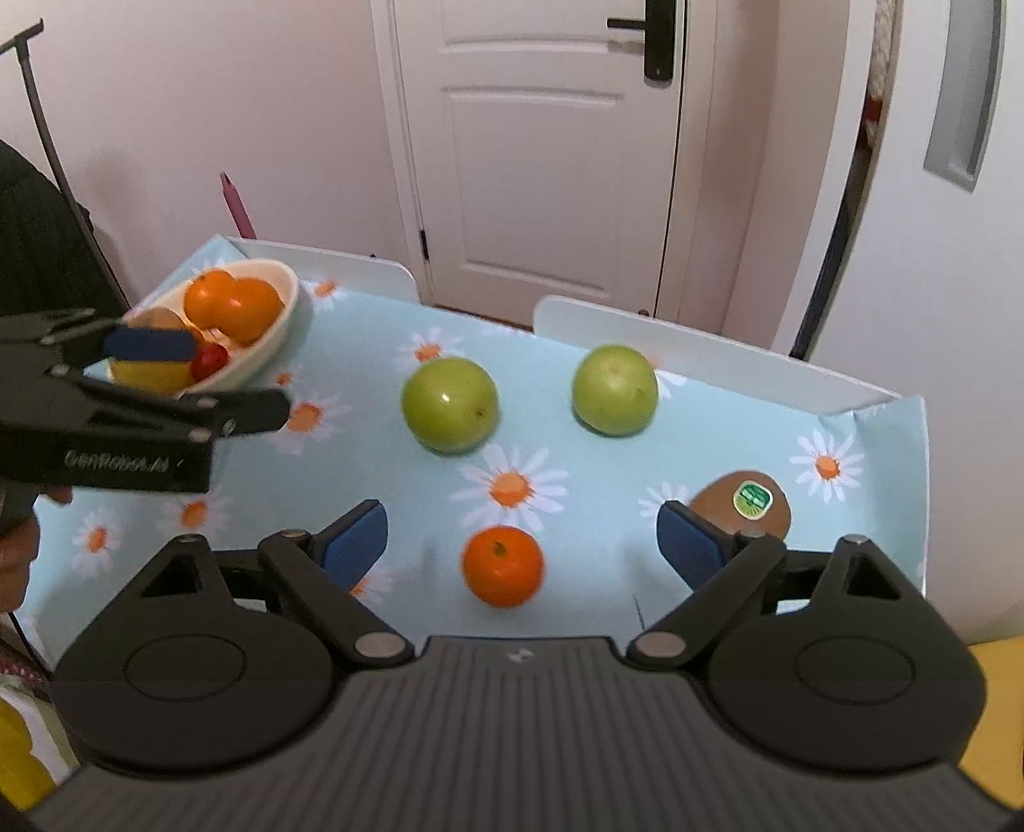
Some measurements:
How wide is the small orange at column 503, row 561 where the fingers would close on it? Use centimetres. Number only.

3.8

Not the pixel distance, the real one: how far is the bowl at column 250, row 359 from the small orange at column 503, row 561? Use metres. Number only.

0.236

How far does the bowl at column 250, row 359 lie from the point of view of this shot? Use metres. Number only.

0.308

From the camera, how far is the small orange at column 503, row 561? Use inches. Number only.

8.1

